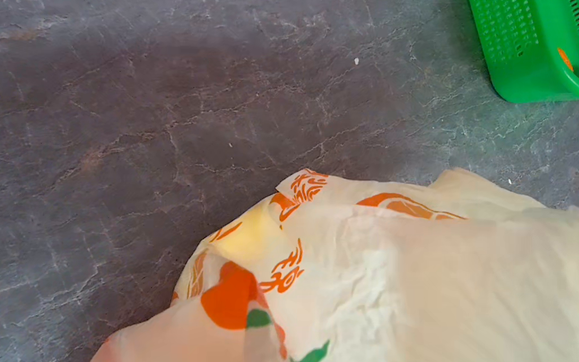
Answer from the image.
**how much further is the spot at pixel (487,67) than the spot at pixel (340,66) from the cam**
92 mm.

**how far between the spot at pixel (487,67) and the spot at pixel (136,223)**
453 mm.

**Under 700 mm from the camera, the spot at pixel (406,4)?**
Yes.

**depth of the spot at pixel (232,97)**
343 mm.

